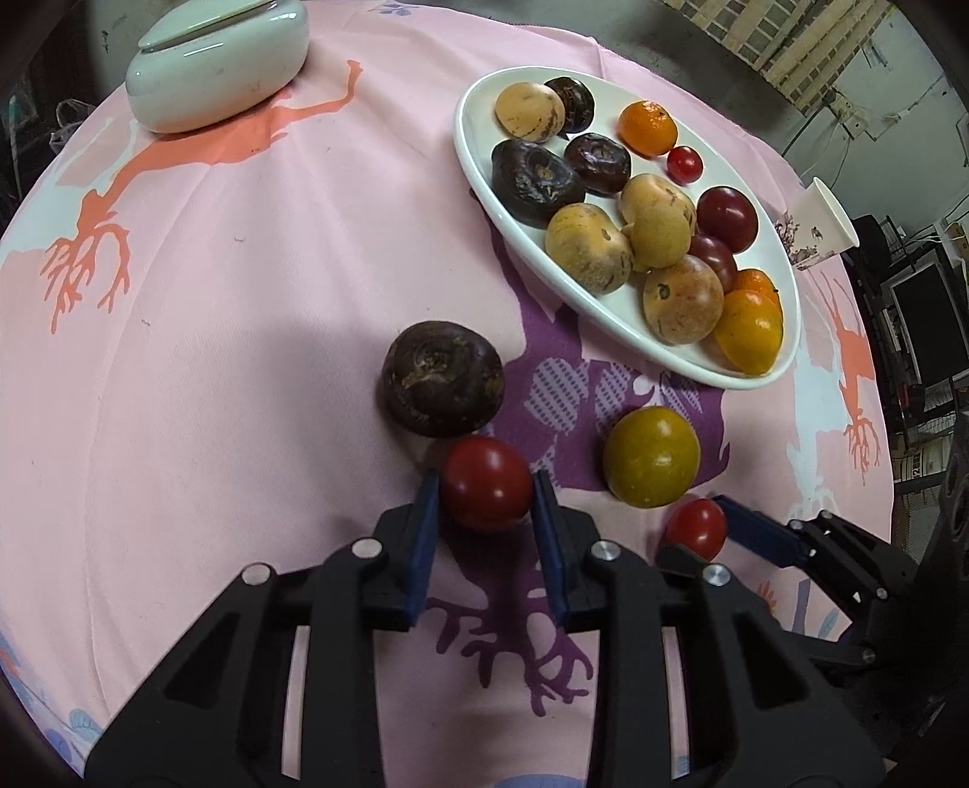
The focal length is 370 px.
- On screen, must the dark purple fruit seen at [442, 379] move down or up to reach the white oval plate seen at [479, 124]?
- up
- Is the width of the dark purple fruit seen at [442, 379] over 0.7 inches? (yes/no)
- yes
